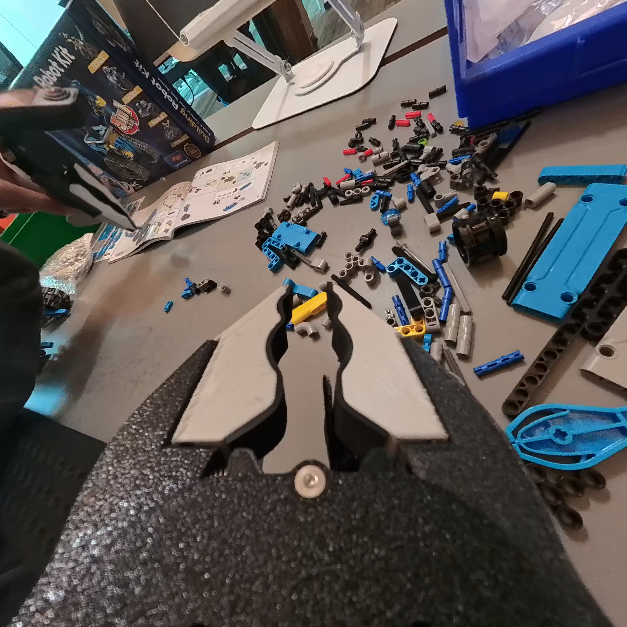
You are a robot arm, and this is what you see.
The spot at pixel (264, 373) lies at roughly 8.1 cm from the camera.
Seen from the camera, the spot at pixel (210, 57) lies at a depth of 179.7 cm.
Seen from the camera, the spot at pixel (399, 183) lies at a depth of 23.9 cm.
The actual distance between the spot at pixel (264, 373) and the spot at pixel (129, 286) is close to 43.8 cm.
